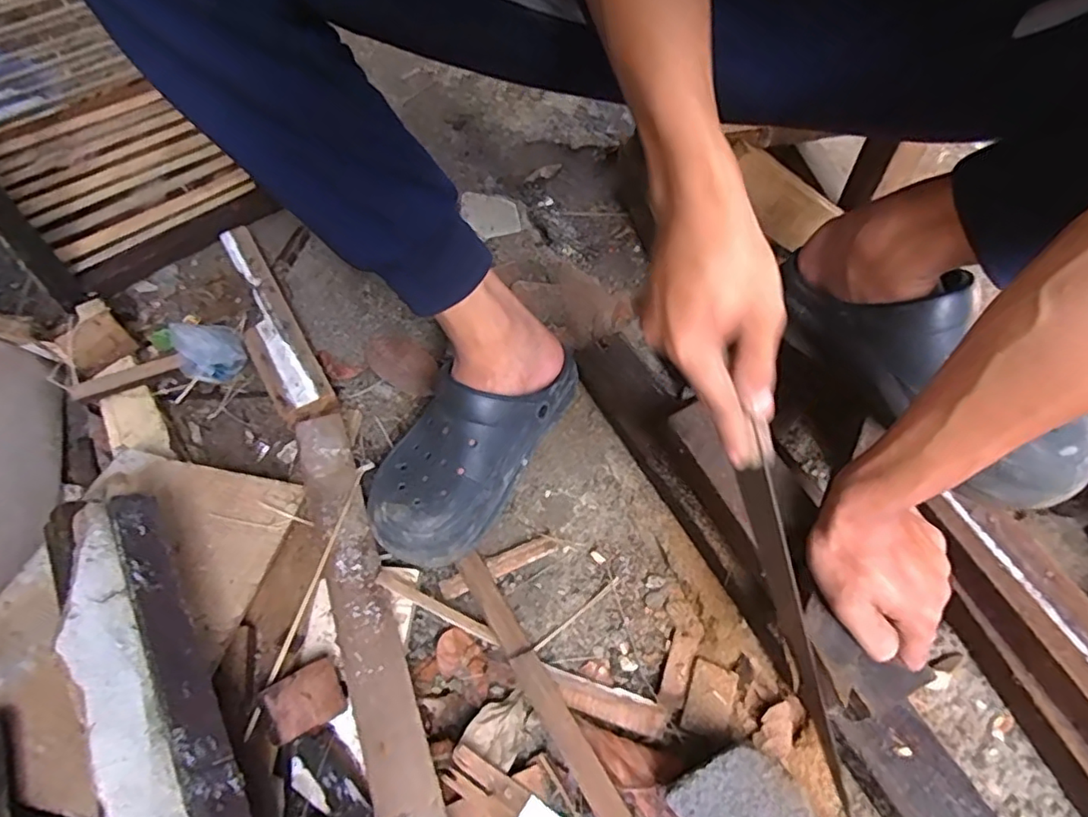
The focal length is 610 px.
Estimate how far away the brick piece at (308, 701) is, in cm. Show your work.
Edge pixels: (266, 719), (340, 682)
True size ≈ 6.4 cm
Apparent size = √((340 - 266)² + (719 - 682)²) = 83 px
Distance from the camera = focal length × true size / apparent size = 610 × 6.4 / 83 = 47.0 cm
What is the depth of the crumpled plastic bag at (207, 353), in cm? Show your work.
Edge pixels: (174, 349), (245, 349)
True size ≈ 7.7 cm
Apparent size = 245 - 174 = 71 px
Distance from the camera = focal length × true size / apparent size = 610 × 7.7 / 71 = 66.2 cm
